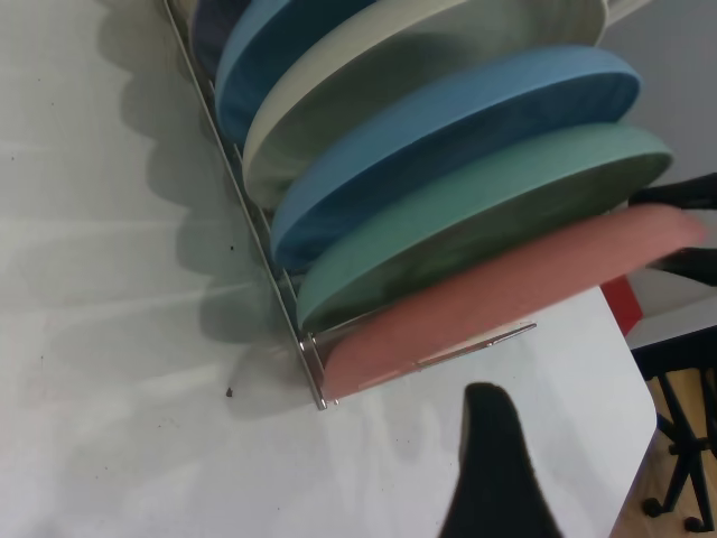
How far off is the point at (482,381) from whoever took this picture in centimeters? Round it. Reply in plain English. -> Along the camera's viewing axis, the point at (482,381) is 48 cm out.
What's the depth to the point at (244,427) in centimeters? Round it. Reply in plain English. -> From the lens, the point at (244,427) is about 32 cm away.
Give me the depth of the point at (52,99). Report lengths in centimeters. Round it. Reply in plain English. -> In this image, the depth of the point at (52,99) is roughly 31 cm.
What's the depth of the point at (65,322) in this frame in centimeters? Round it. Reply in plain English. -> The point at (65,322) has a depth from the camera of 28 cm.
